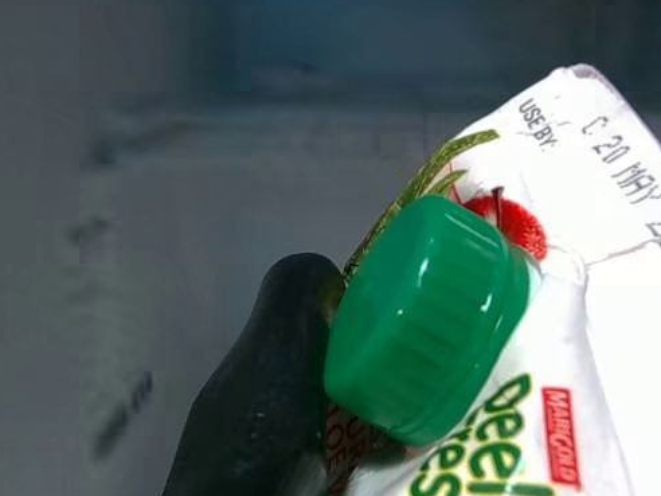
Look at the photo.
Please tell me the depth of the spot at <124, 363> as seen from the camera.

~253 mm

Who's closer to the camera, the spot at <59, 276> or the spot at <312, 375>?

The spot at <312, 375>

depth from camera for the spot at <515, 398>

~60 mm

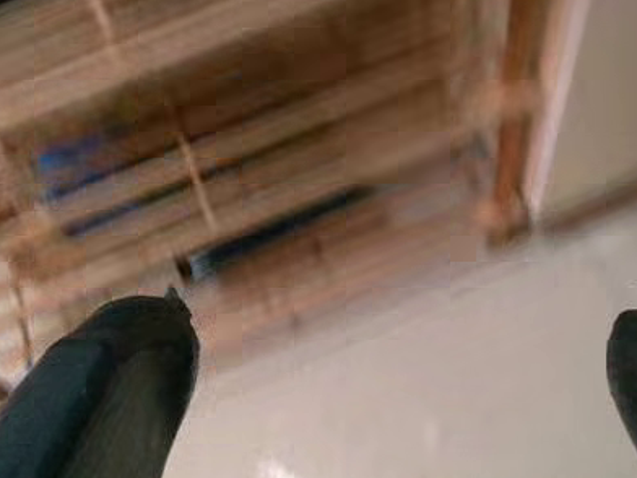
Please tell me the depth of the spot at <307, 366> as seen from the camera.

~787 mm

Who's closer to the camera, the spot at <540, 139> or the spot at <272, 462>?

The spot at <540, 139>

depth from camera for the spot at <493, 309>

~792 mm

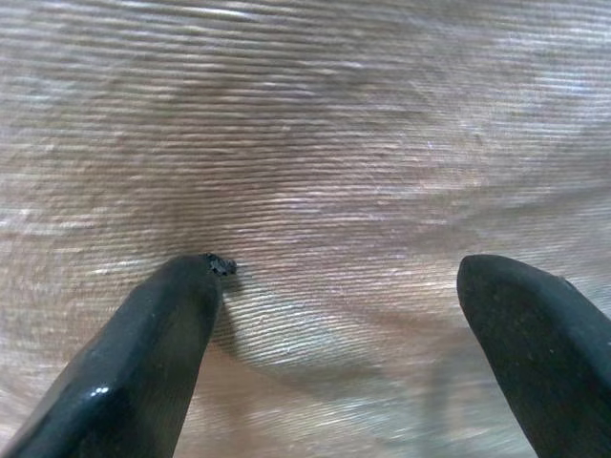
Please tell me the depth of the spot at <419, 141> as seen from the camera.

~92 mm

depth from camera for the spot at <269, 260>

~103 mm

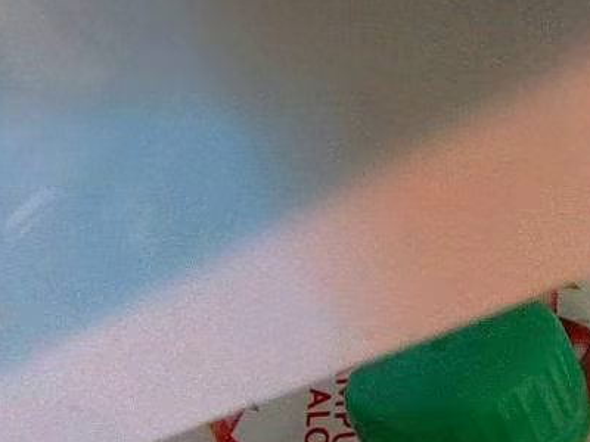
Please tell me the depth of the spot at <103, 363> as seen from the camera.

~79 mm

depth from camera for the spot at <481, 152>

~75 mm

